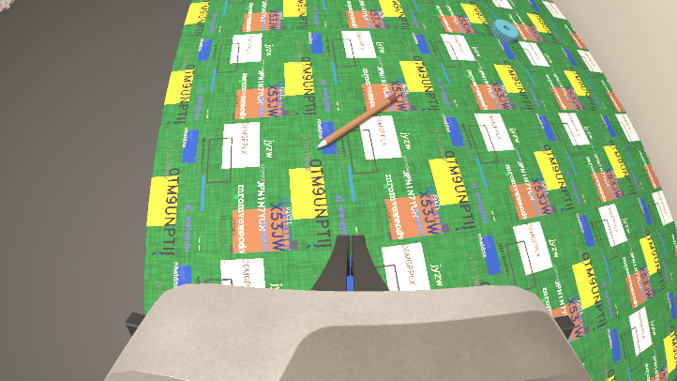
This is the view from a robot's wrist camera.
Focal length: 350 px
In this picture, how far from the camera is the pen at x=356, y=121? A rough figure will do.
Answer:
40 centimetres
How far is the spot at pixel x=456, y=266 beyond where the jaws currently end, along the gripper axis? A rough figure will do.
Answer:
17 centimetres
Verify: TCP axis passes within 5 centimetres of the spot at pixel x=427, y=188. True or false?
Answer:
False
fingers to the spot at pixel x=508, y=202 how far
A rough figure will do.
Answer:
31 centimetres
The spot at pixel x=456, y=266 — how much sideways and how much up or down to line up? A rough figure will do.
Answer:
Right 11 centimetres; down 13 centimetres
